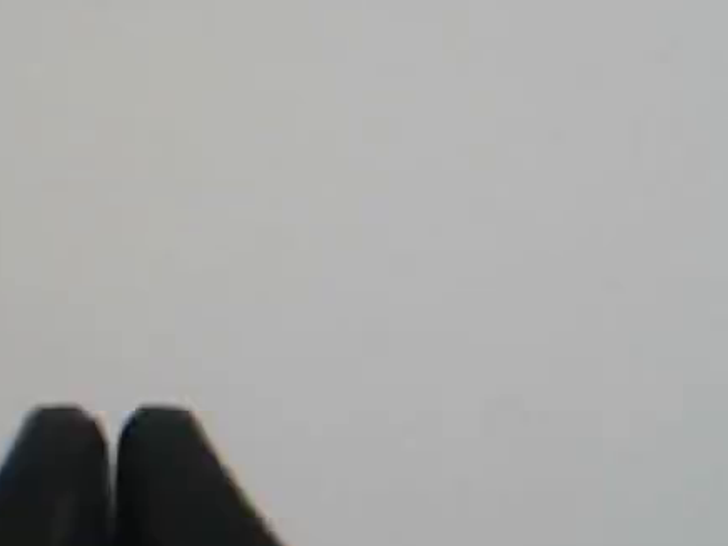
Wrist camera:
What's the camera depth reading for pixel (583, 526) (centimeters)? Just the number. 36.7
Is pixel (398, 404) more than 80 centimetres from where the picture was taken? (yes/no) no
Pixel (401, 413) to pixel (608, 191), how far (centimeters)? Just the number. 13.4
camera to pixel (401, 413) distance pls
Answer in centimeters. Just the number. 38.8
